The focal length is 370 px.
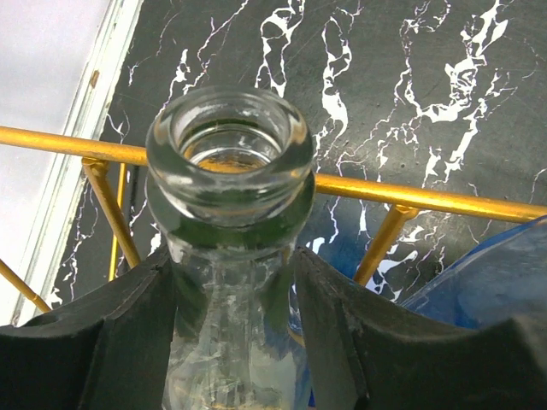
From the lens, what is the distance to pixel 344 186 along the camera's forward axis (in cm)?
9.4

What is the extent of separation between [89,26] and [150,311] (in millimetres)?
319

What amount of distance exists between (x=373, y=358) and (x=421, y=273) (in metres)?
0.260

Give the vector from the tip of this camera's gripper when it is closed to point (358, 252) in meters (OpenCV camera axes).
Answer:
(0.083, 0.019, 0.155)

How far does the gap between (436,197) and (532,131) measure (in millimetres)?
253

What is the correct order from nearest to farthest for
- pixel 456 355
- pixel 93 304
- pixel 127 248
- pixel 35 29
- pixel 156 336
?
pixel 456 355, pixel 93 304, pixel 156 336, pixel 127 248, pixel 35 29

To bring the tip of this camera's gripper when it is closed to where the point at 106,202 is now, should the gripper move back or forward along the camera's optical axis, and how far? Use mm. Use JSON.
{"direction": "back", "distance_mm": 39}

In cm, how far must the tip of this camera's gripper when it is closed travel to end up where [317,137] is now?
17.3

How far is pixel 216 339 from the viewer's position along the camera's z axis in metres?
0.129

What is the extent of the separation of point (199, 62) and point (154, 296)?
24.1 cm

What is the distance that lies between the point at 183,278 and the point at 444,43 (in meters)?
0.272

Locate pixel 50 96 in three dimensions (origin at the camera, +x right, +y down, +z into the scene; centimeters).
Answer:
(-19.5, -9.6, 30.8)

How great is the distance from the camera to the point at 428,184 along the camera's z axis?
0.296 metres

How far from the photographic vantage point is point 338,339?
0.276ft

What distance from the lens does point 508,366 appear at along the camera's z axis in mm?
38

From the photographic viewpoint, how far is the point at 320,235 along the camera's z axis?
1.001 ft

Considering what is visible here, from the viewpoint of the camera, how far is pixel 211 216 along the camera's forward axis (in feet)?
0.297

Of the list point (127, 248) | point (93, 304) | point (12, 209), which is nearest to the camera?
point (93, 304)

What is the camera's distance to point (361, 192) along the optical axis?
0.094 metres

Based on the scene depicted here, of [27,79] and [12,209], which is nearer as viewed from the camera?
[27,79]

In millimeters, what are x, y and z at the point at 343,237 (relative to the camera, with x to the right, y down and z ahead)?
(55, 27, 304)

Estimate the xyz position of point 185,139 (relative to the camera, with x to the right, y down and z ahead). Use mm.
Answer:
(-24, -18, 99)

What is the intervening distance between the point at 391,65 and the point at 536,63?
0.331ft

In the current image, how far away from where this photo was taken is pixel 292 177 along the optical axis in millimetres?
91

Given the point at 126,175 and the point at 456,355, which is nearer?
the point at 456,355

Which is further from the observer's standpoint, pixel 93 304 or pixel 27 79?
pixel 27 79

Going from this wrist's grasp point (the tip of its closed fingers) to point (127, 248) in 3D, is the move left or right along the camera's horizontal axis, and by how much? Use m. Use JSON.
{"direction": "left", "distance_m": 0.038}
